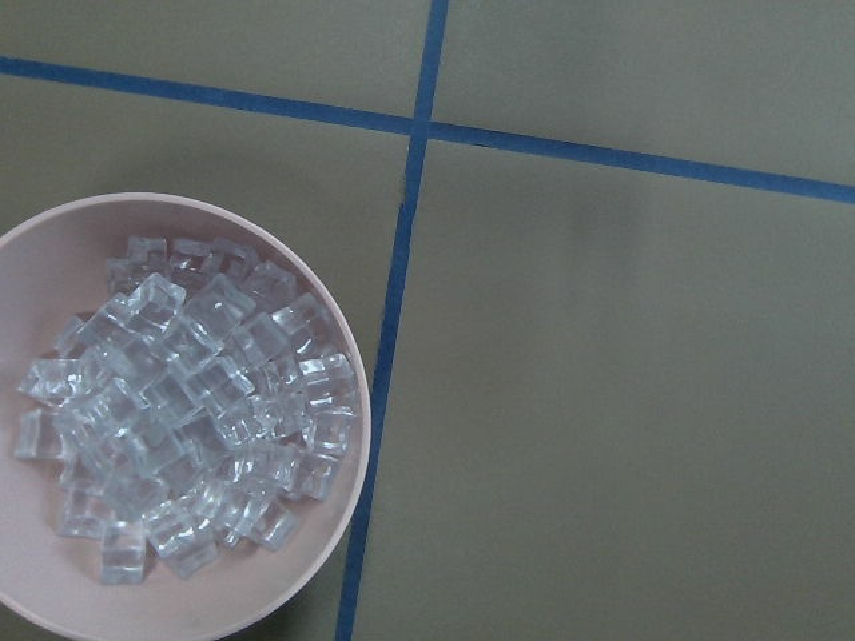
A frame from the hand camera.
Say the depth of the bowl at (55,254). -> 29.4 cm
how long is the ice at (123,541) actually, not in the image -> 3.0 cm
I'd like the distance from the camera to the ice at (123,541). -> 31.4 cm
